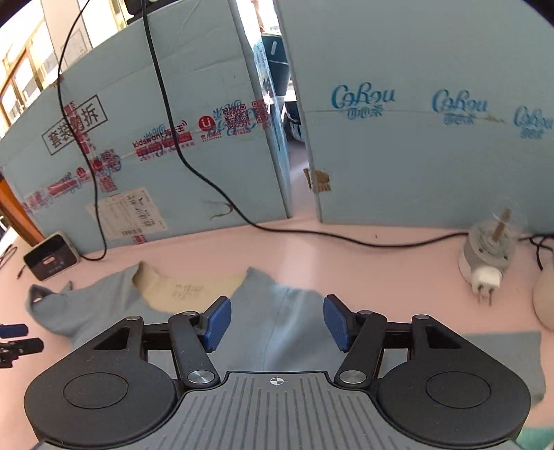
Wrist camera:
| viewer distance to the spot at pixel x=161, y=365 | 206 millimetres |
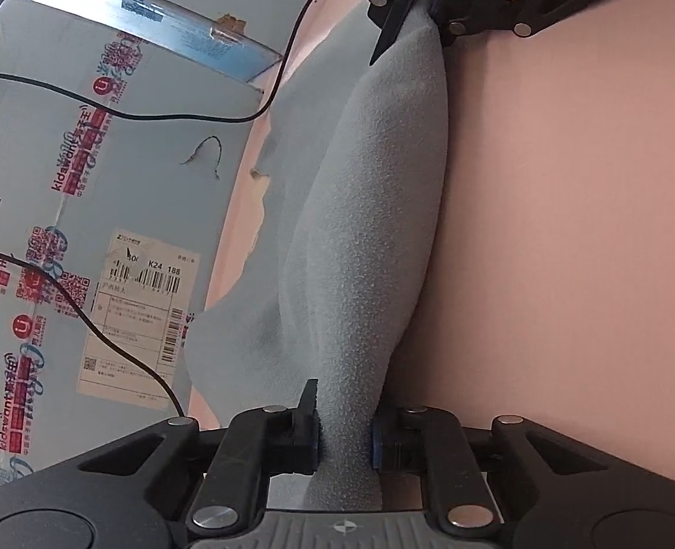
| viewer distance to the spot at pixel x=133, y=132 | 308 millimetres |
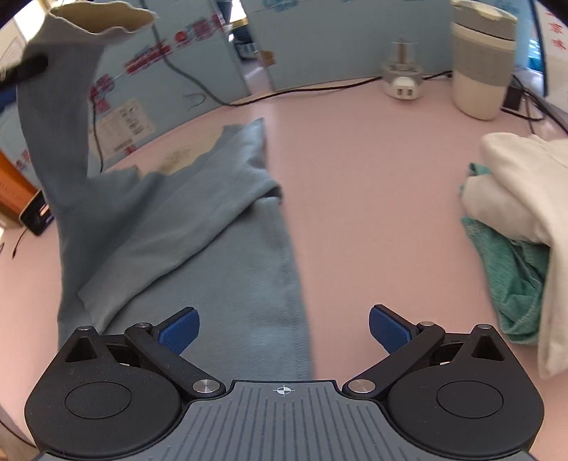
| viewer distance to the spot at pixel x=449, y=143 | 228 millimetres |
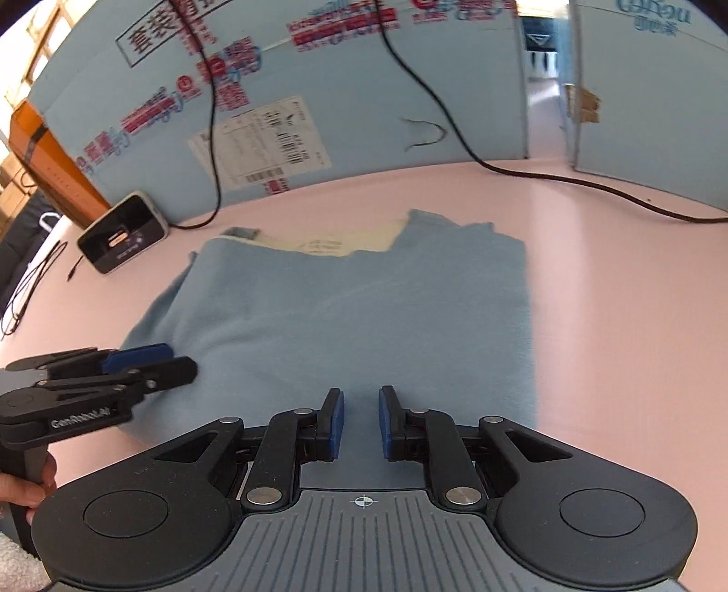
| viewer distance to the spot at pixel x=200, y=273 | 237 millimetres |
